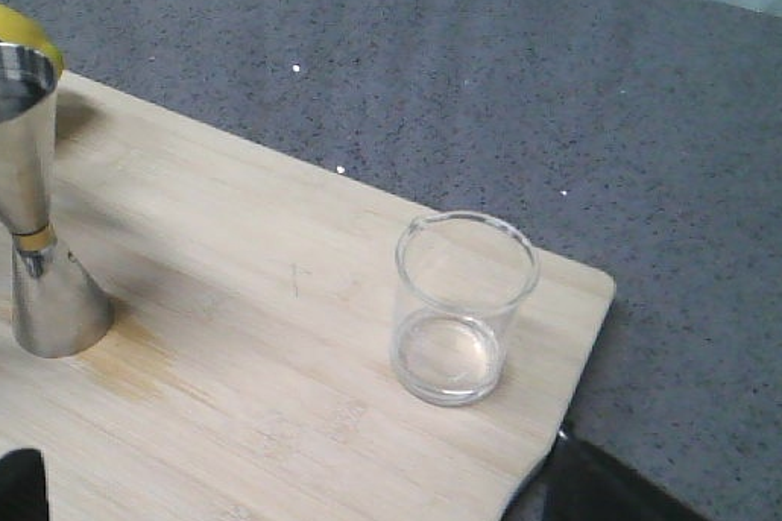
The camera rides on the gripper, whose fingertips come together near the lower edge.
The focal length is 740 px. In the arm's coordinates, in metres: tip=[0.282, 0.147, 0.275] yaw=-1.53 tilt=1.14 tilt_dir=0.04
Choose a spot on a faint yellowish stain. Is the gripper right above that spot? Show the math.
Faint yellowish stain: pixel (141, 359)
Spot straight below the gripper: below the picture
Gap right in the picture: about -0.065 m
Gap up in the picture: about 0.137 m
Picture right, in the arm's axes = (cos(yaw), sin(yaw)) = (cos(-1.53), sin(-1.53)) = (0.041, -0.999)
Picture up, in the arm's axes = (-sin(yaw), cos(yaw)) = (0.999, 0.041)
Move = gap right * picture right + gap up * picture up = -0.065 * (0.041, -0.999) + 0.137 * (0.999, 0.041) = (0.134, 0.071) m
Goal = tip + move = (0.282, 0.147) + (0.134, 0.071) = (0.416, 0.218) m
Length of the move = sqrt(0.134^2 + 0.071^2) = 0.152 m
Lined up (within 0.02 m)? 0.152 >= 0.02, so no
